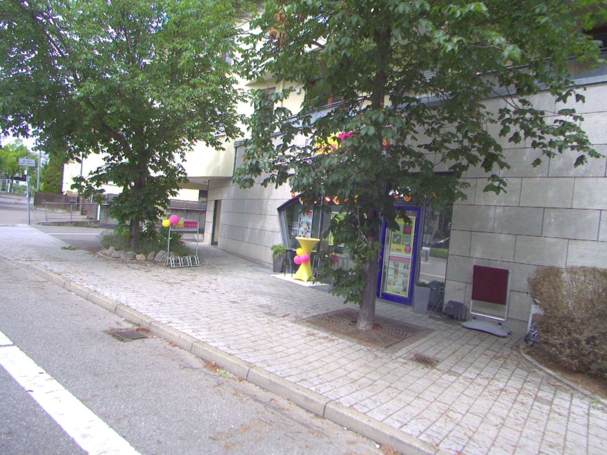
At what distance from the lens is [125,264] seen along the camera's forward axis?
1018 cm

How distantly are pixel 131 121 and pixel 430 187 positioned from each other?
8157mm

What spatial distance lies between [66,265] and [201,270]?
3.13m

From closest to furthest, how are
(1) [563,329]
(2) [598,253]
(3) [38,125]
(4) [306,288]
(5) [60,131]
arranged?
(1) [563,329] < (2) [598,253] < (4) [306,288] < (5) [60,131] < (3) [38,125]

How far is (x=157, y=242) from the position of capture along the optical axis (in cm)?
1298

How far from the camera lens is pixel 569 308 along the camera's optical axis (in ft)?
16.3

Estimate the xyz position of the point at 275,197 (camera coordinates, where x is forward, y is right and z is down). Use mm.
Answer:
(12117, -882, -915)

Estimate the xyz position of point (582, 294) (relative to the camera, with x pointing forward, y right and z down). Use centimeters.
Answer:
(481, 366, 84)

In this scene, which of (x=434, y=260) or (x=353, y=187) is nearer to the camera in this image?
(x=353, y=187)

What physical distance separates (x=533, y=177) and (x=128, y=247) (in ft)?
34.8

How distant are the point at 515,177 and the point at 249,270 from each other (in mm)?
7209

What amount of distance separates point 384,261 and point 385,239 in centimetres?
56

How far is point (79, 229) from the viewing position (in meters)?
18.1

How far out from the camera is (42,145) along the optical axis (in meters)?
10.7

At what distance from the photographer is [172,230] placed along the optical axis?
10344 millimetres

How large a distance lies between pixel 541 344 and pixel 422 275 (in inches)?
101

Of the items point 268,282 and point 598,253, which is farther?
point 268,282

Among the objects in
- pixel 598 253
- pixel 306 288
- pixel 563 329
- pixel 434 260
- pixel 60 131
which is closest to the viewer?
pixel 563 329

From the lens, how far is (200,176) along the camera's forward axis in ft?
54.1

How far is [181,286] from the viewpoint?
8098 millimetres

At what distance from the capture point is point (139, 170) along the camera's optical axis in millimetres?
10623

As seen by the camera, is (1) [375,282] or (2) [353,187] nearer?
(2) [353,187]

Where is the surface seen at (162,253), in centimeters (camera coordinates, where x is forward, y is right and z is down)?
(1097, -408, 72)
